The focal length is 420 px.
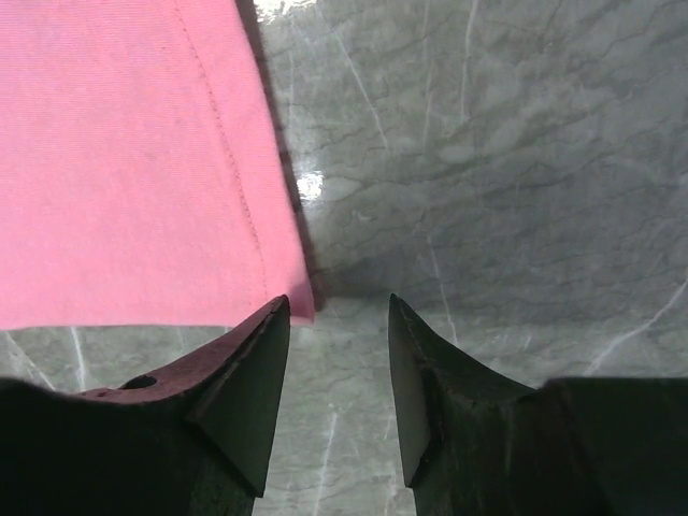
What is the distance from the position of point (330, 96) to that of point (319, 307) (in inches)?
3.04

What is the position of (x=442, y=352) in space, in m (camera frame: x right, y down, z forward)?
(0.020, 0.021, 0.094)

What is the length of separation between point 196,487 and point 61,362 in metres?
0.18

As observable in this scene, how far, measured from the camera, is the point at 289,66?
0.400ft

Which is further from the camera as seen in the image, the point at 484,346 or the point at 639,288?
the point at 484,346

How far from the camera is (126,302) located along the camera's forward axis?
17.8 centimetres

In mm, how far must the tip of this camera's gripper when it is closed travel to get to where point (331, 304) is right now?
12

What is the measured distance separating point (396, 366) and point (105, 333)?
143 mm

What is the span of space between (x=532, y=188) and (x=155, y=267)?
0.459 feet

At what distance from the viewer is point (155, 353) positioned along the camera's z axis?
7.50 inches

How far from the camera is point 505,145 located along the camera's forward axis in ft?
0.40

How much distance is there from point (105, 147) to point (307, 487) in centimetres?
18.7

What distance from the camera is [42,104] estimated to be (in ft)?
0.46

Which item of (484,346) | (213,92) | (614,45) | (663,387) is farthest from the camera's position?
(484,346)

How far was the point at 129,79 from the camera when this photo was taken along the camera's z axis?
0.13 m

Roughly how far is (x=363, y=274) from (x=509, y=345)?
6.0 cm

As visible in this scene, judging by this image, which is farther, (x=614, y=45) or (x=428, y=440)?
(x=614, y=45)

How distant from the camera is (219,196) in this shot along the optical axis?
0.15 metres

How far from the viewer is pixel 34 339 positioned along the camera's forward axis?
20.1cm

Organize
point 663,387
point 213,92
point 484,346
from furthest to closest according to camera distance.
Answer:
point 484,346 → point 213,92 → point 663,387

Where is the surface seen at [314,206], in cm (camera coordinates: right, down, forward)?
(-1.3, -1.6, 14.2)

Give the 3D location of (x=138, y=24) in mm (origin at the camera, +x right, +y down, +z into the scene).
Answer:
(-63, -68, 122)

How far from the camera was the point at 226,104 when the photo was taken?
129 mm

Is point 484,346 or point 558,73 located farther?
point 484,346

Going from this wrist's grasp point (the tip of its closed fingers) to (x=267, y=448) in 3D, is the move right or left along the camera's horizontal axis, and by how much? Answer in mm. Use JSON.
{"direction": "left", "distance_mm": 18}

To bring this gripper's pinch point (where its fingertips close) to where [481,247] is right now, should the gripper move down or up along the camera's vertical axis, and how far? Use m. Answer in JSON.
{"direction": "up", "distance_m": 0.021}

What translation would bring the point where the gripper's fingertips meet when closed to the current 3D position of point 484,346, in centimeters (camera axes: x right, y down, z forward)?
(5.5, 1.6, 0.9)
